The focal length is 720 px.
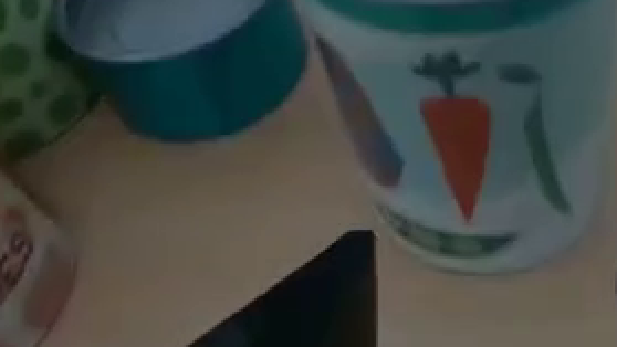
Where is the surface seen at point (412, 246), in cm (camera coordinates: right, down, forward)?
(2.5, 1.8, 17.1)

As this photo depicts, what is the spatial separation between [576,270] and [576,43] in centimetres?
6.7

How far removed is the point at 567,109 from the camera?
126 millimetres

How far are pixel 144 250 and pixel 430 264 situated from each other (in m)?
0.076

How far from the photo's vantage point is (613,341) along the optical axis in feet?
0.490

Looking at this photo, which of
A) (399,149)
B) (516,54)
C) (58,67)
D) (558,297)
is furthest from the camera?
(58,67)

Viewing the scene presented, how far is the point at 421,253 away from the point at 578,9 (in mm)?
78

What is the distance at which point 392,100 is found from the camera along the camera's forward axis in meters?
0.127

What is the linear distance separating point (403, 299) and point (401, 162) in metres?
0.044

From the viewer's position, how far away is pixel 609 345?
0.149 metres

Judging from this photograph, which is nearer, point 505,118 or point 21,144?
point 505,118

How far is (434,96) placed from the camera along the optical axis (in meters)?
0.121

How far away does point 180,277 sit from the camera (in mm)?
191

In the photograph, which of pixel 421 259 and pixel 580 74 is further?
pixel 421 259

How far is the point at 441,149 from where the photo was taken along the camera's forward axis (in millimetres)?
132

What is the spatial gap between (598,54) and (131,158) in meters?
0.143

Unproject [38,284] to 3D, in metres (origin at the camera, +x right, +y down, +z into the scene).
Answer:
(-0.062, 0.026, 0.184)

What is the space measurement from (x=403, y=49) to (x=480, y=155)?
29 millimetres

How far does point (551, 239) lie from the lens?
0.519ft

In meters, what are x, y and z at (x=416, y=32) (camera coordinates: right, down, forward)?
(0.017, -0.022, 0.111)

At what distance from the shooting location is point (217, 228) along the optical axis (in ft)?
0.647

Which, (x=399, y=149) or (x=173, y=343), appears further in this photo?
(x=173, y=343)

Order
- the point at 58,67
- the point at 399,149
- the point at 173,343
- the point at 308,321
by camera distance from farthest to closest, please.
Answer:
the point at 58,67 → the point at 173,343 → the point at 399,149 → the point at 308,321
